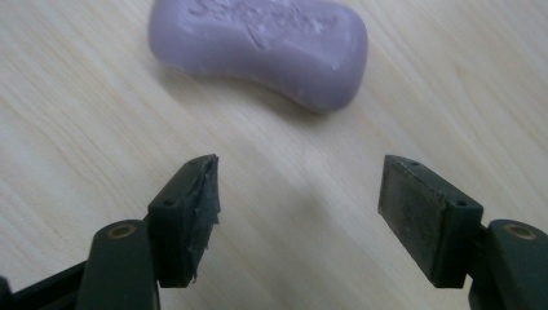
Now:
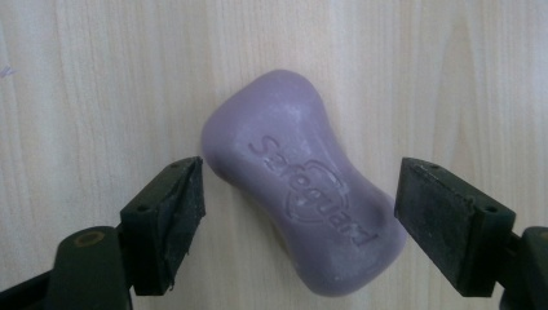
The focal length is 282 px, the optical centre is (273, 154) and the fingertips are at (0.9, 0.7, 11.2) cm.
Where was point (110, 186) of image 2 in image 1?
[123, 176]
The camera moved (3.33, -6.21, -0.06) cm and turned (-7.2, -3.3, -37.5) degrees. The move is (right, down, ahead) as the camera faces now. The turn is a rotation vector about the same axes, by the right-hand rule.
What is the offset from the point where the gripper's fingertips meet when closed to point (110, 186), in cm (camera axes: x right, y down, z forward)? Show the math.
In image 1: (123, 176)
Lens distortion: small
With the camera's turn undone = (123, 176) rotated by (7.2, 3.3, 37.5) degrees = (168, 53)
Parallax in y = 53 − 186 = -133 px
Pixels from centre = 53 − 154 = -101 px
Depth = (focal length × move down − pixels from centre × move ahead) / parallax = (282 × (-6.21) − (-101) × (-0.06)) / (-133) = (-1751.22 − 6.06) / (-133) = -1757.28 / (-133) = 13.2 cm
Right of the camera = (x − centre x) × depth / focal length = (110 − 273) × 13.2 / 282 = -7.6 cm
Down from the camera = (y − centre y) × depth / focal length = (186 − 154) × 13.2 / 282 = 1.5 cm
Offset = (right, down, depth) − fingertips = (-7.6, 1.5, 13.2) − (0.9, 0.7, 11.2) = (-8.5, 0.8, 2.0) cm
Would closing now pinch that exact spot? no
